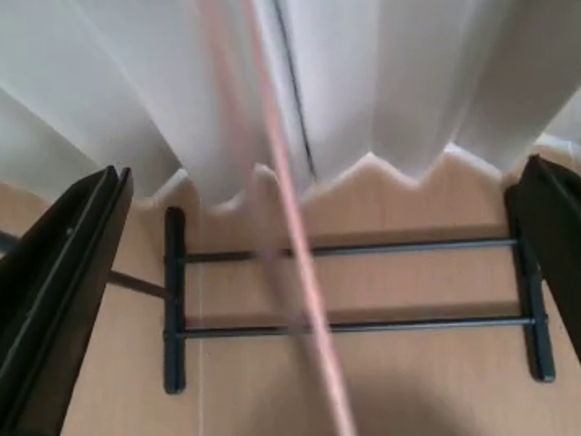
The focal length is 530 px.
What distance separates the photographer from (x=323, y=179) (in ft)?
3.898

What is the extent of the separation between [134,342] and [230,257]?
29.4cm

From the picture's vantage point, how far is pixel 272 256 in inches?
47.18

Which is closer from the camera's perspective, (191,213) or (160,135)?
(160,135)

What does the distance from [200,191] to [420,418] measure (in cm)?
65.9

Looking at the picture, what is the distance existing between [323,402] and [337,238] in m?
0.352

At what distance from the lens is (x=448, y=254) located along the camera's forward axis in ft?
3.807

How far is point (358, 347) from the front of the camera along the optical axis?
44.75 inches

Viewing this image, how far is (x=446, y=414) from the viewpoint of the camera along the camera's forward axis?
3.528 ft

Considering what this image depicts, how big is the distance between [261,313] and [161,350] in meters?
0.242

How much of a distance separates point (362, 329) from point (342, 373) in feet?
0.332

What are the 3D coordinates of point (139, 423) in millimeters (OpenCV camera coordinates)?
(-331, 448, 1149)

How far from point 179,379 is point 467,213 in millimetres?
726

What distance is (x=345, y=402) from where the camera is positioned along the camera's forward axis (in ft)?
3.617

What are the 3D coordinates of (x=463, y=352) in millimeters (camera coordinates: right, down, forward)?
(359, 280, 1112)

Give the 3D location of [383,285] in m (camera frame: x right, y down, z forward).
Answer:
(0.200, 0.147, 1.158)

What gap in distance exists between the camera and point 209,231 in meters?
1.226

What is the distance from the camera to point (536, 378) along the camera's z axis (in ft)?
3.512

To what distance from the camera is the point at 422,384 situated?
3.607ft

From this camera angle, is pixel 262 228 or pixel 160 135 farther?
pixel 262 228
